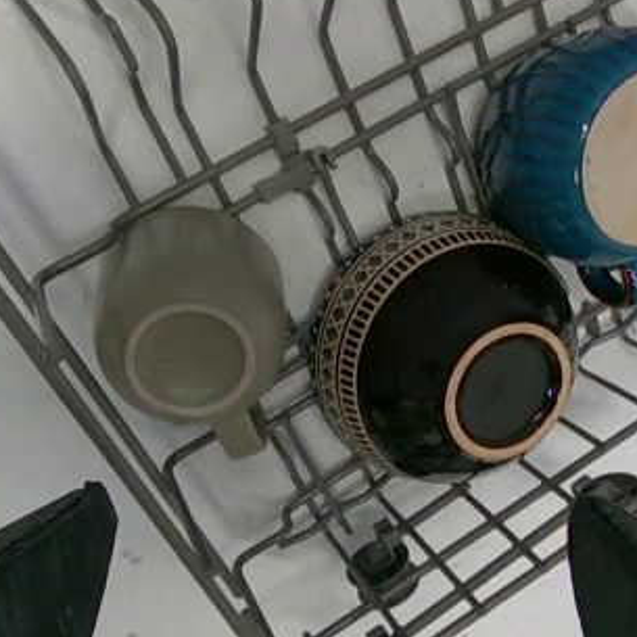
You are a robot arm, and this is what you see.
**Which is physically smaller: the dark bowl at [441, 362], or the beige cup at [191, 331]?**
beige cup

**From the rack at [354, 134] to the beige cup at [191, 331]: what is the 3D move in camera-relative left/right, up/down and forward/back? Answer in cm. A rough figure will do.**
left 5 / down 8 / back 6

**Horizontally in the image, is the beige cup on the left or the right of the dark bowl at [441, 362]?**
left

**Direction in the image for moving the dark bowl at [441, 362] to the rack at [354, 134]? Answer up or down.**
up

